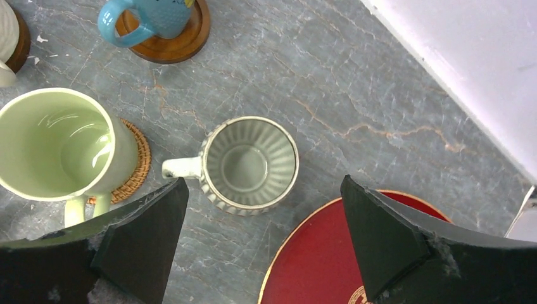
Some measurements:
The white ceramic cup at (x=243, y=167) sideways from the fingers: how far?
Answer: left 2.6 centimeters
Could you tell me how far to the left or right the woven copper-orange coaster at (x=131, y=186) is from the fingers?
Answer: left 14.6 centimeters
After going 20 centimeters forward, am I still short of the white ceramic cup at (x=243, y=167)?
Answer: no
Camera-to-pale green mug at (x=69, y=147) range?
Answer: 28.2 centimeters
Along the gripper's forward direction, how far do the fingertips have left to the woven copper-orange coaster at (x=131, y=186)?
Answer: 7.7 centimeters
